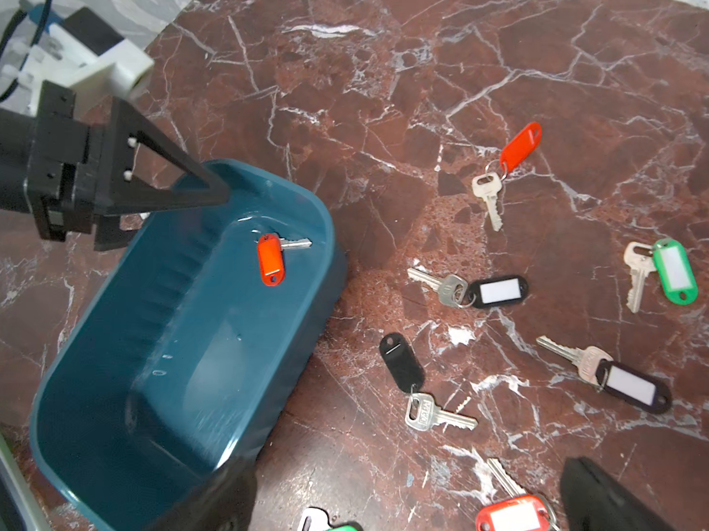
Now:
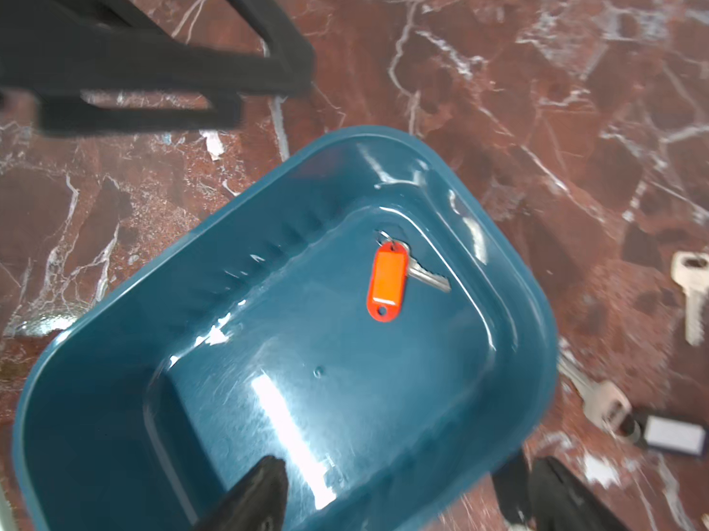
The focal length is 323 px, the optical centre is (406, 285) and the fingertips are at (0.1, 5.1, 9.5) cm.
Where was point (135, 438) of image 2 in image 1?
[128, 443]
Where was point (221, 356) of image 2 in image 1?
[174, 364]
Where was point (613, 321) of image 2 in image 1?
[444, 235]
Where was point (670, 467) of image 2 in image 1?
[505, 314]
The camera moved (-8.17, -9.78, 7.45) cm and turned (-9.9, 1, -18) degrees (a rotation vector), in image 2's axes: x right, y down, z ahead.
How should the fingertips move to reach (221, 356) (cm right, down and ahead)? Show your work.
In image 1: (174, 364)
Lens distortion: small
With the camera's turn undone = (174, 364) rotated by (9.9, -1, 18) degrees = (163, 232)
Parallax in y = 232 − 356 = -124 px
Pixels from centre = 232 − 285 = -53 px
Depth = (focal length × move down − pixels from centre × move ahead) / parallax = (323 × (-9.78) − (-53) × 7.45) / (-124) = (-3158.94 − (-394.85)) / (-124) = -2764.09 / (-124) = 22.3 cm
Right of the camera ≈ -12.7 cm
Down from the camera ≈ 4.5 cm
Offset = (right, down, depth) − fingertips = (-12.7, 4.5, 22.3) − (0.1, 5.1, 9.5) = (-12.8, -0.6, 12.8) cm
Between the fingers? no
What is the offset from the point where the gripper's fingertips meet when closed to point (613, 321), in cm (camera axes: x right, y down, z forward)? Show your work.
In image 1: (444, 235)
Lens distortion: small
With the camera's turn undone = (444, 235) rotated by (9.9, -1, 18) degrees = (463, 191)
Parallax in x = 463 − 613 = -150 px
Pixels from centre = 463 − 406 = 57 px
Depth = (focal length × move right − pixels from centre × move ahead) / parallax = (323 × (-8.17) − 57 × 7.45) / (-150) = (-2638.91 − 424.65) / (-150) = -3063.56 / (-150) = 20.4 cm
Right of the camera ≈ 13.1 cm
Down from the camera ≈ 2.1 cm
Offset = (right, down, depth) − fingertips = (13.1, 2.1, 20.4) − (0.1, 5.1, 9.5) = (13.0, -3.0, 10.9) cm
Between the fingers? no
